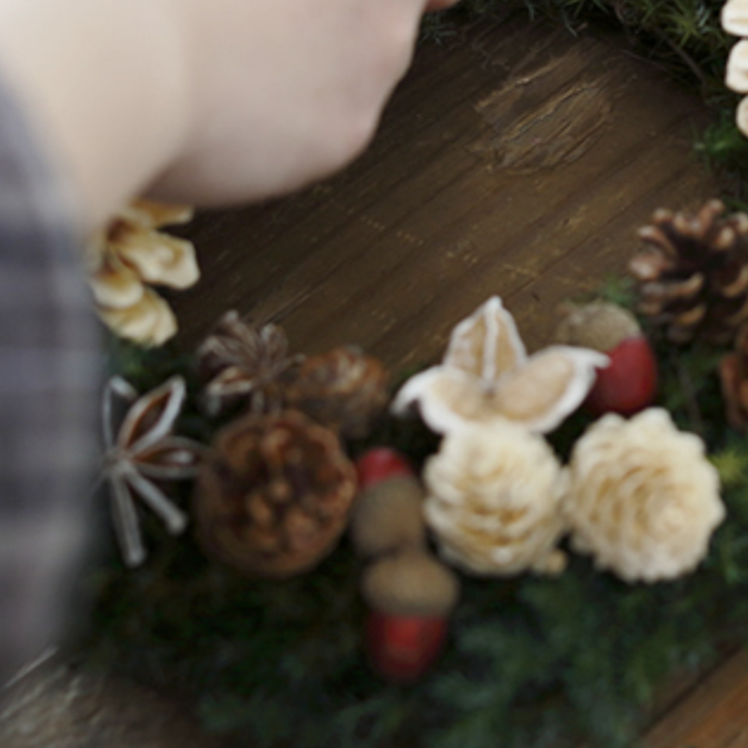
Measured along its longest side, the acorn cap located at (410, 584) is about 2 cm.
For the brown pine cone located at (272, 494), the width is 3 cm.
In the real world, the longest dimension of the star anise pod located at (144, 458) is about 4 cm.
